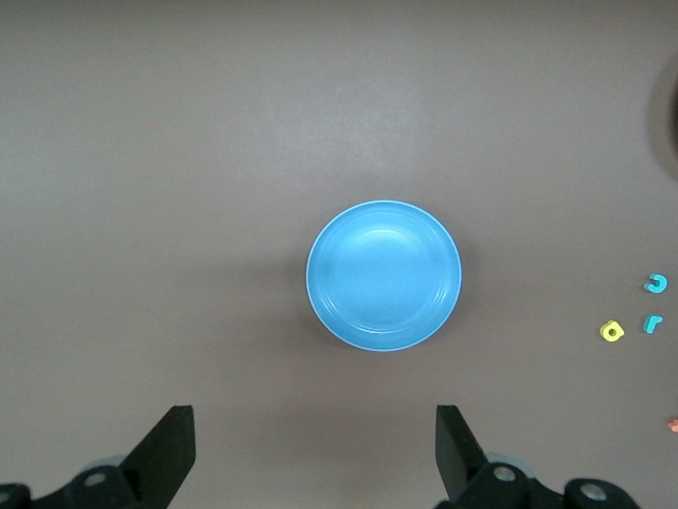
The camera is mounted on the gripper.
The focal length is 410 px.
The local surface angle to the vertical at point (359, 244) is 89°.
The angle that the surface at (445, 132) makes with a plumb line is 90°.
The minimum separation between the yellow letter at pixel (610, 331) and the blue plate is 21.0 cm.
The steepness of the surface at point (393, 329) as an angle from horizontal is 32°.
